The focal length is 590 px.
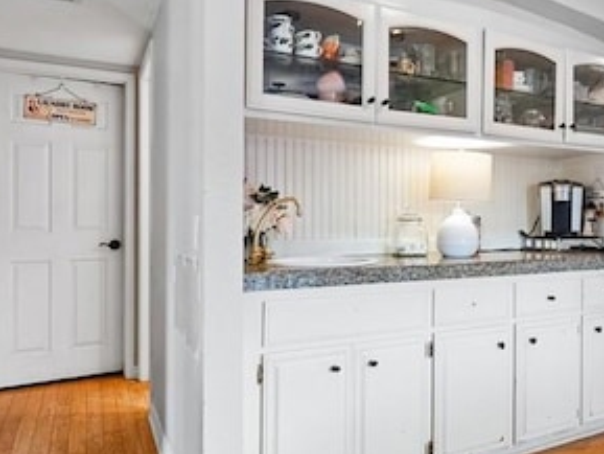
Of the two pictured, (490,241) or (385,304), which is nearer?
(385,304)

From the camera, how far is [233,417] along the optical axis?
1.98m

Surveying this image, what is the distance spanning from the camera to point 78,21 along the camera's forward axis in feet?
10.9

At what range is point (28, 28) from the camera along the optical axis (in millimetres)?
3500

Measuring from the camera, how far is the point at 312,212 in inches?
111

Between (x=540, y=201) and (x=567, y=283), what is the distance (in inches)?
31.3

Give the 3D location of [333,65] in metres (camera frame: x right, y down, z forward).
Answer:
(0.14, -0.63, 2.30)

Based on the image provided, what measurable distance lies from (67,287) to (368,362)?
266 centimetres

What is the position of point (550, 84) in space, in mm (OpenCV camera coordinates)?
(1243, -710, 2760)

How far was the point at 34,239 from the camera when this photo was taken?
13.6 feet

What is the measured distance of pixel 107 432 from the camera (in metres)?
3.29

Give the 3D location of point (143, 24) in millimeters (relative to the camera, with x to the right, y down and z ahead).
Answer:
(-790, -1058, 3258)

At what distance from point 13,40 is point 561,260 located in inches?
130

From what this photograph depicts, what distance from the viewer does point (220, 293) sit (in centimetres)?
195

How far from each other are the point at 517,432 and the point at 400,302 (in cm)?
88

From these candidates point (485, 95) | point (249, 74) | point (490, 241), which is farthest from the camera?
point (490, 241)

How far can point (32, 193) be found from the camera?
162 inches

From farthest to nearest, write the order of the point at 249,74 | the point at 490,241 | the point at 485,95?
the point at 490,241 > the point at 485,95 > the point at 249,74

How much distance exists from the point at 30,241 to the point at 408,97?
9.12 feet

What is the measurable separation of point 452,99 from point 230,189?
1.14 meters

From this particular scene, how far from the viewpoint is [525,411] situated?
2530mm

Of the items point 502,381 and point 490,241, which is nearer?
point 502,381
